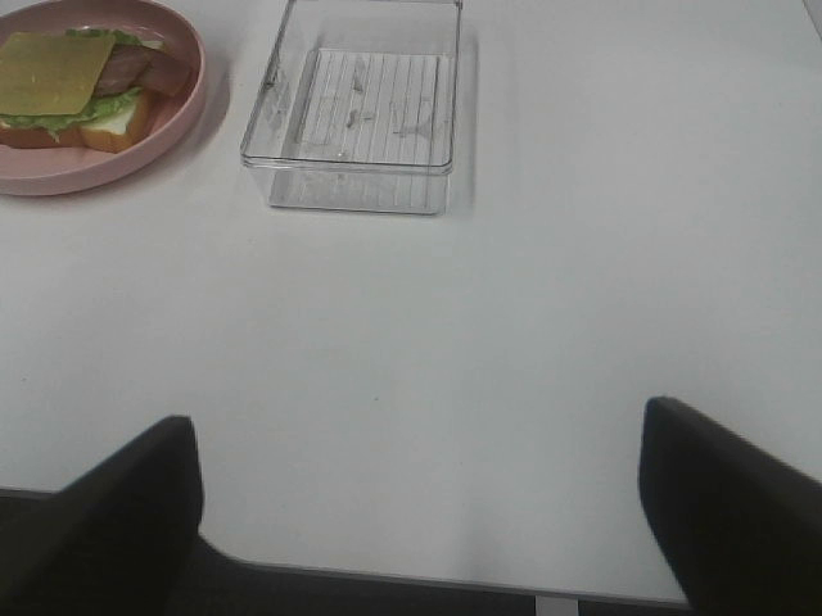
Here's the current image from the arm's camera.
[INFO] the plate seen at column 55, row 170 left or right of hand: left
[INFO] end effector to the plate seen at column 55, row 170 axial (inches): 13.6
